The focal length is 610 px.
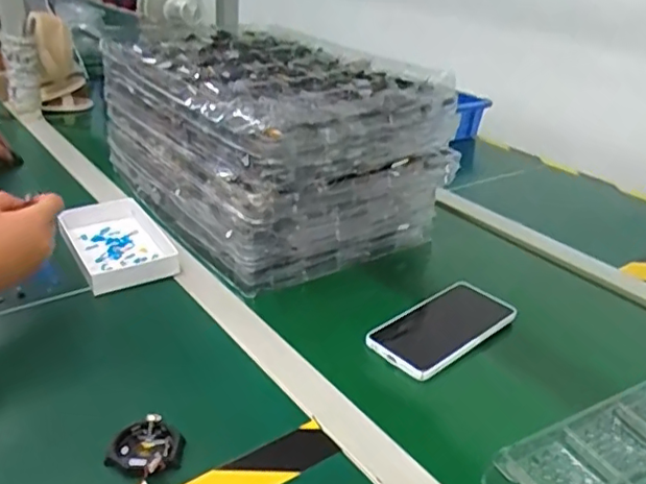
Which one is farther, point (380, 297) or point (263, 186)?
point (380, 297)

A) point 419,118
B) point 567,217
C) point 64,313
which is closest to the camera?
point 64,313

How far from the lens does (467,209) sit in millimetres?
824

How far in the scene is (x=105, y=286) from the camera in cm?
67.3

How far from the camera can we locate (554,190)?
1.103 metres

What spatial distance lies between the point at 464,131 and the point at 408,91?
1.715 feet

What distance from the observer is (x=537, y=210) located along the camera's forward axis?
3.682 ft

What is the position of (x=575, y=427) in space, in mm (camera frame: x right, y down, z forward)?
(211, 155, 511)

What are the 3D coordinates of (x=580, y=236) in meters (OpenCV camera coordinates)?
(0.461, -0.010, 1.095)

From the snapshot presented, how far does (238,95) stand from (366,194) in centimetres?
20.6

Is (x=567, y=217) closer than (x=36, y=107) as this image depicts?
Yes

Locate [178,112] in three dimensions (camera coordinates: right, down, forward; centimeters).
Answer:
(-18.3, -16.5, 77.6)

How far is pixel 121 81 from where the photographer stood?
0.905 metres

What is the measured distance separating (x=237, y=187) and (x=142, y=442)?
317 millimetres

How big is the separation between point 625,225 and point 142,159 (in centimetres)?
81.3

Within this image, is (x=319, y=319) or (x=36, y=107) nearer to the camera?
(x=319, y=319)

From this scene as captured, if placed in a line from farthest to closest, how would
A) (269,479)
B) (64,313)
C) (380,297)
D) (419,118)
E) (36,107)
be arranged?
1. (36,107)
2. (380,297)
3. (419,118)
4. (64,313)
5. (269,479)

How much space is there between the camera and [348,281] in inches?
32.17

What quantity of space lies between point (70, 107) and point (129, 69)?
0.516 meters

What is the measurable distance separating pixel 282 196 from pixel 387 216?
178mm

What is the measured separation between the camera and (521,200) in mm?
1132

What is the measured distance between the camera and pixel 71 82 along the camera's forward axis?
133.1 centimetres

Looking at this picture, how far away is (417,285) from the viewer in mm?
865
